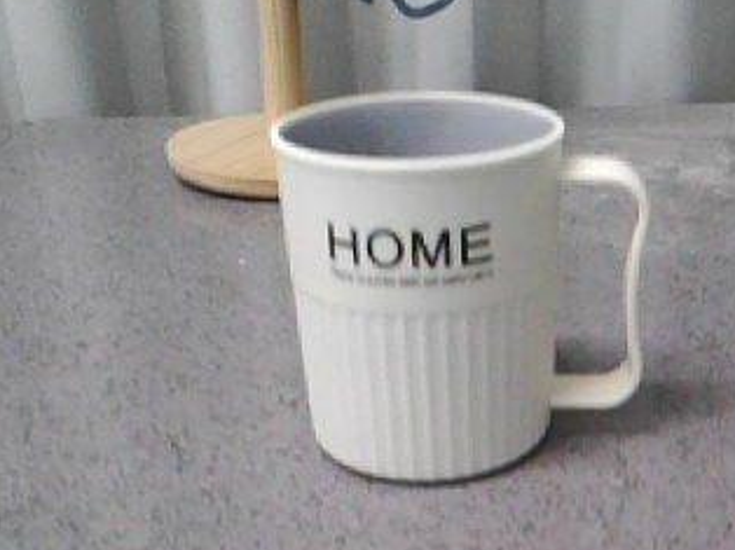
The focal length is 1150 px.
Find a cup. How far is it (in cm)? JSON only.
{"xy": [417, 197], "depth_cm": 29.6}
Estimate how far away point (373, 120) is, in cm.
35.9
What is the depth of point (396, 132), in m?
0.364
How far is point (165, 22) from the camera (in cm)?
73.7
